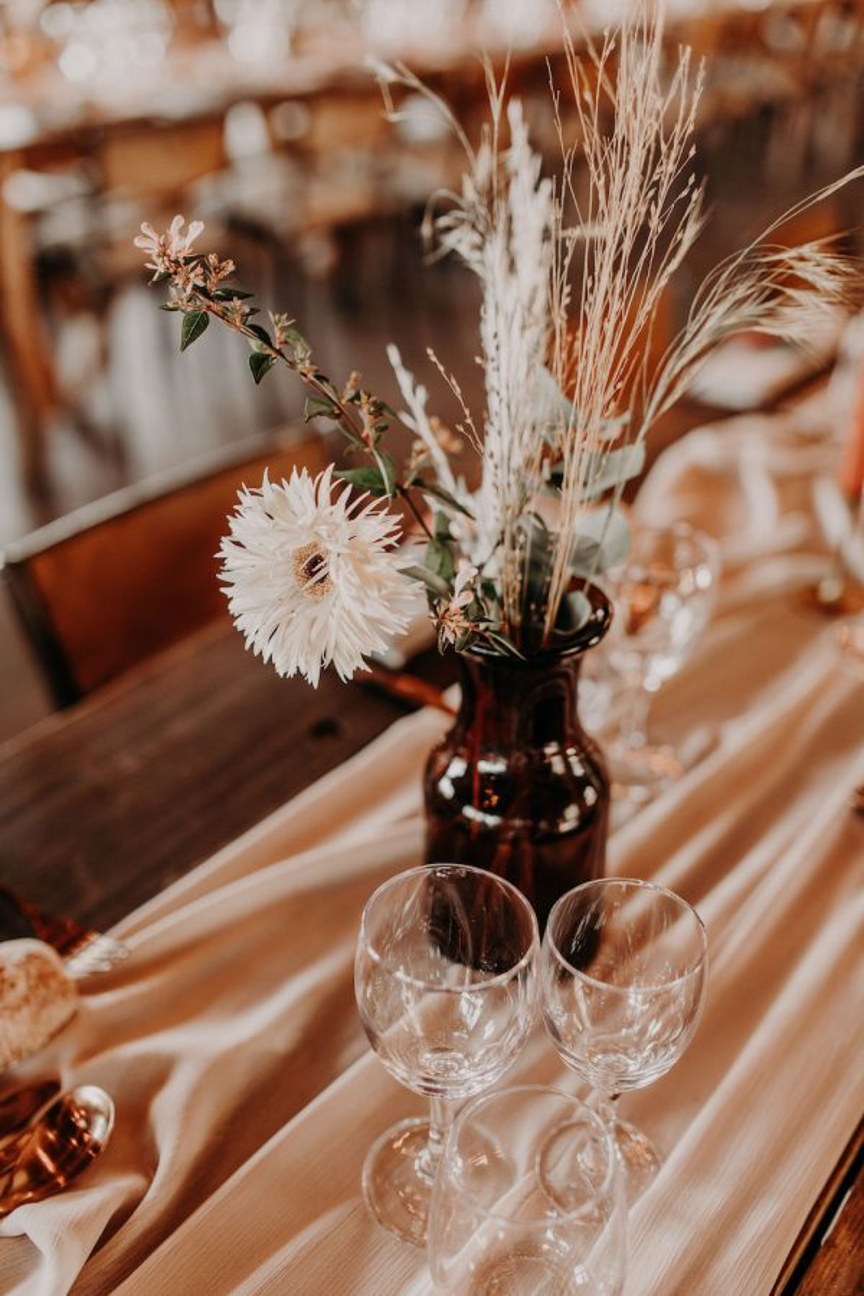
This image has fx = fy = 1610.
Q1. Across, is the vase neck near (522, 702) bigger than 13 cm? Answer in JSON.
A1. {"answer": false}

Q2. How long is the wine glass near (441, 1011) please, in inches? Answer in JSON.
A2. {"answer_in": 6.9}

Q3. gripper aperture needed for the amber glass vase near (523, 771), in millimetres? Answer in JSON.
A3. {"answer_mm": 91}

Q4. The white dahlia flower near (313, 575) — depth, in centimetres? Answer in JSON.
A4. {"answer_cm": 68.0}

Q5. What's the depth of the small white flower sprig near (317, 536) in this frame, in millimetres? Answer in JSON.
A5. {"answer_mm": 670}

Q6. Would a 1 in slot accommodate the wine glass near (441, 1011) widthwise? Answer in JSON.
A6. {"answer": false}

